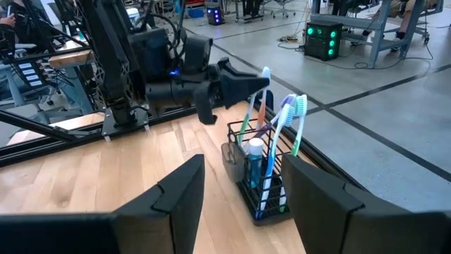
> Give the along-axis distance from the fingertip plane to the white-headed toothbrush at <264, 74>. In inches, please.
10.7 in ahead.
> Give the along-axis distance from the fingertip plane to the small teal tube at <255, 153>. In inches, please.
8.6 in ahead.
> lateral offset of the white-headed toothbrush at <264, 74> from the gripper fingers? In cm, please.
5.2 cm right or so.
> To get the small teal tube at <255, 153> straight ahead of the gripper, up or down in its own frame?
It's down in the gripper's frame.
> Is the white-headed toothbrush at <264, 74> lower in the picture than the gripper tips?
No.
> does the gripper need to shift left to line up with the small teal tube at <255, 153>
No.
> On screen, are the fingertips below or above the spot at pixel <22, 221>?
The fingertips appear above the spot at pixel <22, 221> in the image.
